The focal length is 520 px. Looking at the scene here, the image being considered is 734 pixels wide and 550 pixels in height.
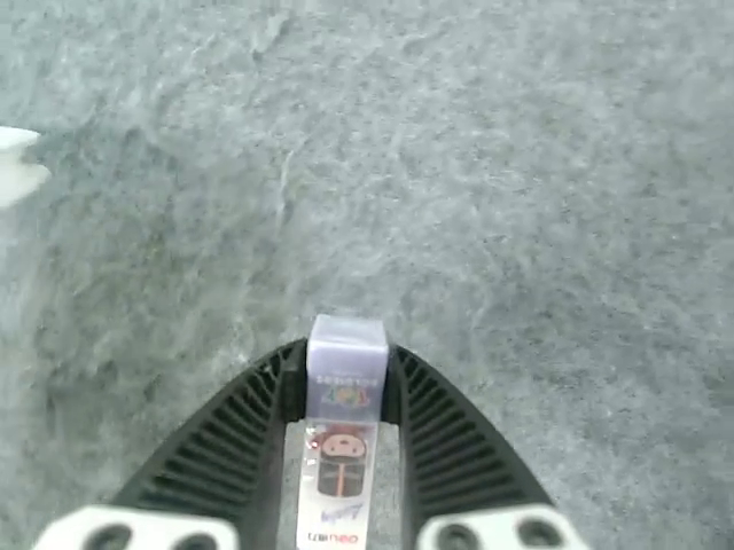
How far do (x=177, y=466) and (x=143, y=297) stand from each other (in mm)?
163

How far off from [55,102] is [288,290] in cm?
15.5

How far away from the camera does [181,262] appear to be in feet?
0.769

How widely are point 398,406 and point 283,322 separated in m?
0.119

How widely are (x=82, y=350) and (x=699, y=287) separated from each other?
26.5cm

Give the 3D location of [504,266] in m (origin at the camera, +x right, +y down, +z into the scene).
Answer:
(0.054, -0.004, 0.221)

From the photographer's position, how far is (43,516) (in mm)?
217

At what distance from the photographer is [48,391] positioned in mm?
228

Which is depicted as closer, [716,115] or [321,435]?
[321,435]

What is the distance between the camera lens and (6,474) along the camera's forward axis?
222mm

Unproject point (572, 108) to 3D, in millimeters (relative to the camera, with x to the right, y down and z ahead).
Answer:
(88, -75, 233)

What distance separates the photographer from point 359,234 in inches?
9.03

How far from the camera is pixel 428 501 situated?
8.5 centimetres

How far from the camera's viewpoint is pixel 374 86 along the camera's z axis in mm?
243

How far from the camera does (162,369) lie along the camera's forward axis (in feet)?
0.739

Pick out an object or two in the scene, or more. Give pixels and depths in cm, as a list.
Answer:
- grey mat (516, 173): 22.9 cm

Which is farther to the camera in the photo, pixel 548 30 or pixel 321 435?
pixel 548 30

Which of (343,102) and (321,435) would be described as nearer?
(321,435)
